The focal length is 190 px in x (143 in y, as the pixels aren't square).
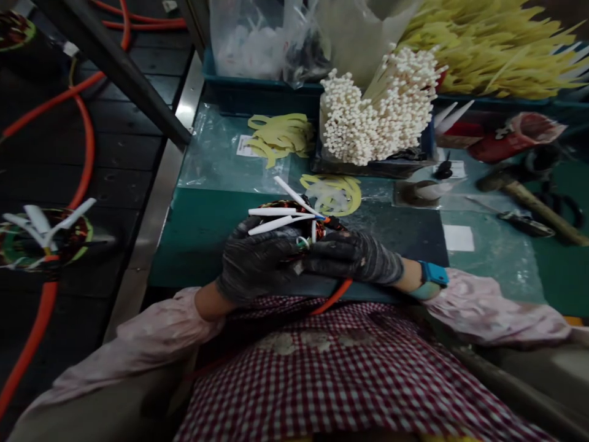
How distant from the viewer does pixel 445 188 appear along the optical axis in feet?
1.055

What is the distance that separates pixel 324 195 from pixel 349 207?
0.055m

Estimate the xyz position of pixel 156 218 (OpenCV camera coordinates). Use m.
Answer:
(-0.252, -0.005, 0.331)

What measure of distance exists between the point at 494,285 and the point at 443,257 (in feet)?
0.321

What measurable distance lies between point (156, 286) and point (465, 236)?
0.596 m

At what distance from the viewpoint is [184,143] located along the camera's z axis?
14.06 inches

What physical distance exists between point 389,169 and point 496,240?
26.0 cm

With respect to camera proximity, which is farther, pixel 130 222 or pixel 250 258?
pixel 130 222

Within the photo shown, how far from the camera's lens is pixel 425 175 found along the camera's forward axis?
0.403 m

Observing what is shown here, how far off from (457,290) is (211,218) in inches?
15.37

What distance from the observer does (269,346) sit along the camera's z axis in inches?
9.26

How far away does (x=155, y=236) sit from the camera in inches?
12.78

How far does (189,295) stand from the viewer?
10.09 inches

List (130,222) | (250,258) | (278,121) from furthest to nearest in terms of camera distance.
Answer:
(278,121), (130,222), (250,258)

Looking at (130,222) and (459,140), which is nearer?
(130,222)

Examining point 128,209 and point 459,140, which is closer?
point 128,209

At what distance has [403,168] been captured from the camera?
0.369m

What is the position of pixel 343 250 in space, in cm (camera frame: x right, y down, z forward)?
(5.3, 4.3, 21.2)

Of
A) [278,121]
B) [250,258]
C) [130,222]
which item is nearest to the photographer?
[250,258]

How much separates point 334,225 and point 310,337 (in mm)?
192

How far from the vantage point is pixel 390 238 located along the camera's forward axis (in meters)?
0.362

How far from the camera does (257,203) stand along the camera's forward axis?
1.179 ft

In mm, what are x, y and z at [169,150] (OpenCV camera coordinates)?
(-243, -180, 358)
